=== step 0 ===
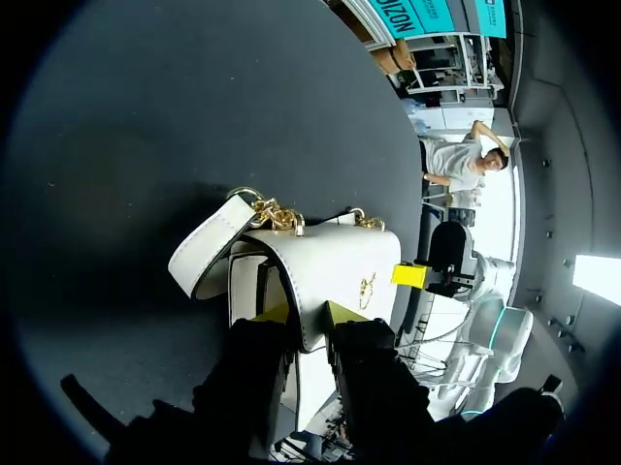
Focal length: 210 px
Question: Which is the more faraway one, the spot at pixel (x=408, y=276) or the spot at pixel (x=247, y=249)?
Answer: the spot at pixel (x=408, y=276)

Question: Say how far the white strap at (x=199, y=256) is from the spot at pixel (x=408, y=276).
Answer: around 0.221 metres

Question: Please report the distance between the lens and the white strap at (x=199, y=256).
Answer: around 0.080 metres

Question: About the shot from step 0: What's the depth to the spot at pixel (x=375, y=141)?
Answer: around 0.300 metres

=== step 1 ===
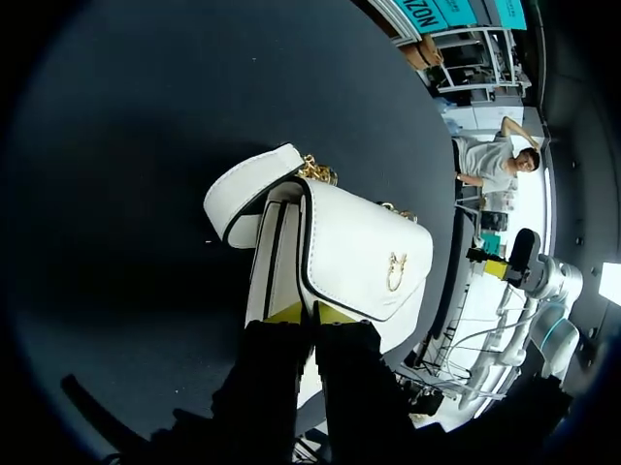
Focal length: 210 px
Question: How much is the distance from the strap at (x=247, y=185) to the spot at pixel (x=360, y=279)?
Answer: around 0.078 metres

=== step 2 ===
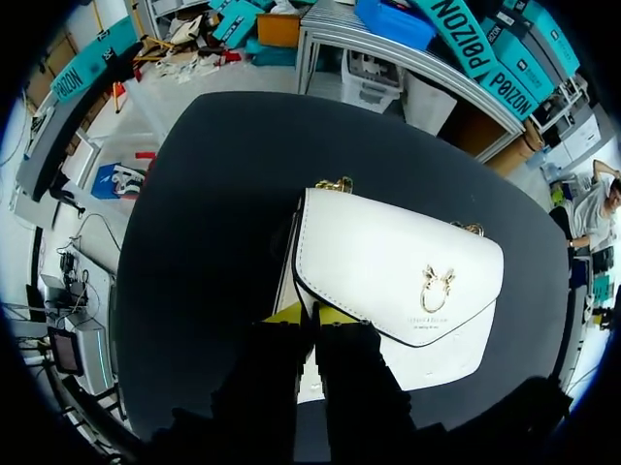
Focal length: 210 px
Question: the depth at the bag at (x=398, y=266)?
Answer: around 0.111 metres

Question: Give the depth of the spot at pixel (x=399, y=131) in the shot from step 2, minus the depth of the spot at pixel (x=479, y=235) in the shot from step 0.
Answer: -3.220 metres

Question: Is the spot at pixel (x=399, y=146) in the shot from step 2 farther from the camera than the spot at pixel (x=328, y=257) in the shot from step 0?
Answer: yes

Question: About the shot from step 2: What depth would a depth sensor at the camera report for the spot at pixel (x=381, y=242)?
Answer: around 0.114 metres

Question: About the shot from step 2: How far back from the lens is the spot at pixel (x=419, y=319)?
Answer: around 0.108 metres

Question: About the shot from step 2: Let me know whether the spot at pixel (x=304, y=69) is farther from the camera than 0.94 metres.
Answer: no

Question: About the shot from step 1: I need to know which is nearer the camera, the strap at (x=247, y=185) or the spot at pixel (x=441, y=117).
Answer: the strap at (x=247, y=185)

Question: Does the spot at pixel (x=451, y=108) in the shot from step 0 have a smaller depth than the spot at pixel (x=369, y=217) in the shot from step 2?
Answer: no

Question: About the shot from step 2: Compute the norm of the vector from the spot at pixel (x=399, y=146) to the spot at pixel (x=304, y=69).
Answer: around 0.552 metres

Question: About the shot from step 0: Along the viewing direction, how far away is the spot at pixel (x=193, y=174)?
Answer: around 0.104 metres

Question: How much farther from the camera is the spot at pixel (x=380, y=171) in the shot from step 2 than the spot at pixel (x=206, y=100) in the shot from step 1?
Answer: 0.112 metres

